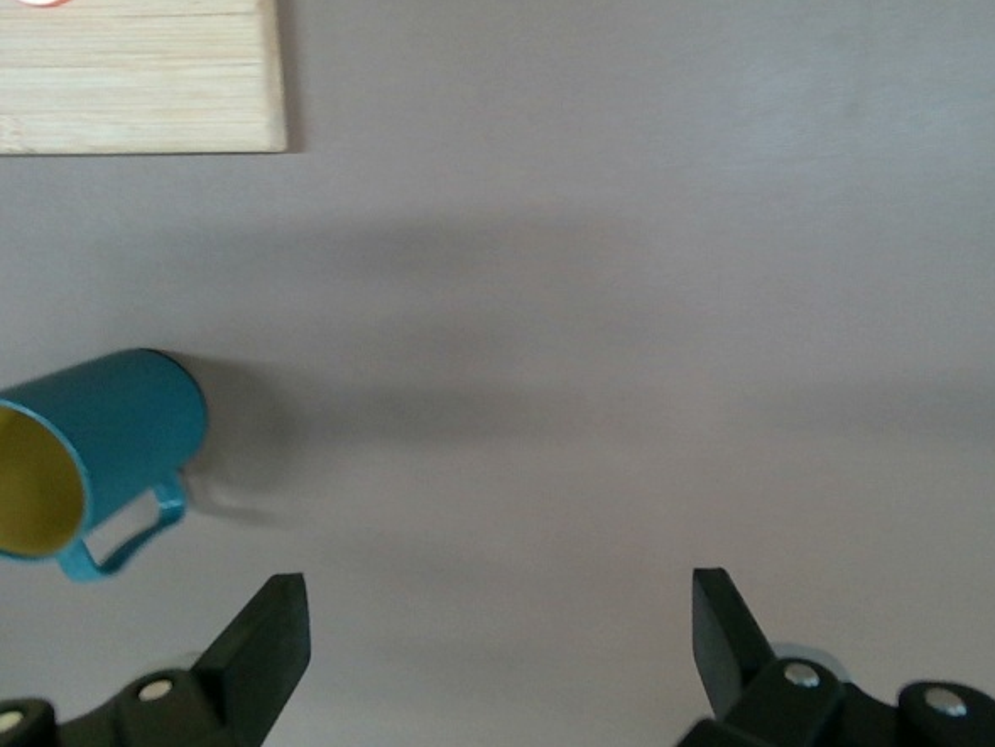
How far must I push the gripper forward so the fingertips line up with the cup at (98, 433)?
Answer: Close to 13.5 centimetres.
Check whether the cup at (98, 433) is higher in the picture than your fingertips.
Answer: Yes.
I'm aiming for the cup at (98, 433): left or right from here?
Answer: Confirmed: left.
